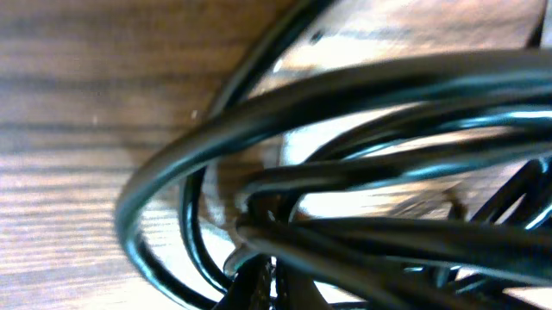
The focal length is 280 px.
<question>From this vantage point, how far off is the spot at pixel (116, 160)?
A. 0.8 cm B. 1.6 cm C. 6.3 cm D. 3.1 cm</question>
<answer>C</answer>
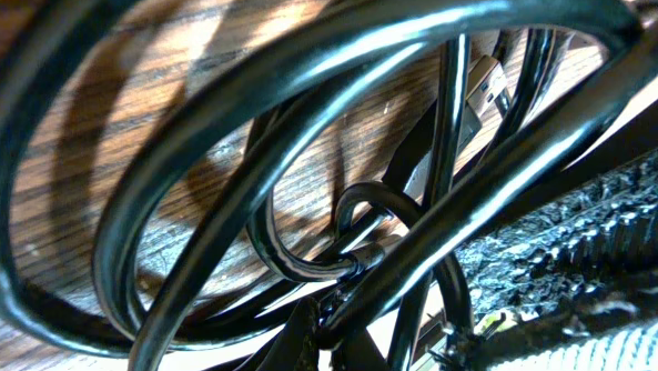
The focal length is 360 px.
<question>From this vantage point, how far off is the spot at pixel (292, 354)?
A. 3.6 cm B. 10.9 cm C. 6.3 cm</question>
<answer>C</answer>
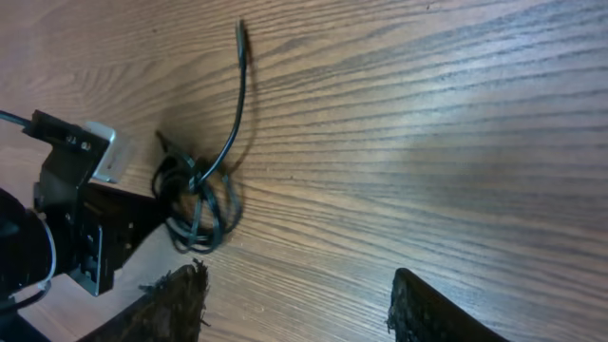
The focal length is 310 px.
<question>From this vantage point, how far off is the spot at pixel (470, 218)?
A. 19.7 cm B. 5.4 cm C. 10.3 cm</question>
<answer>A</answer>
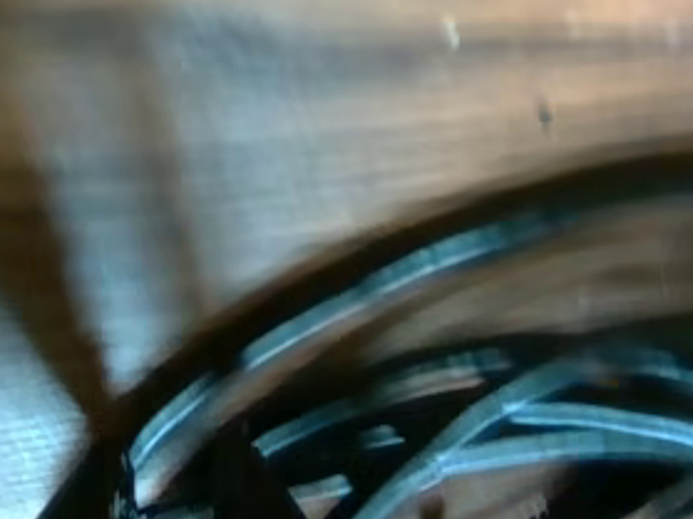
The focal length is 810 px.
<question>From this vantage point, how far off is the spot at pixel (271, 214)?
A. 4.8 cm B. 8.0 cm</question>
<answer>B</answer>
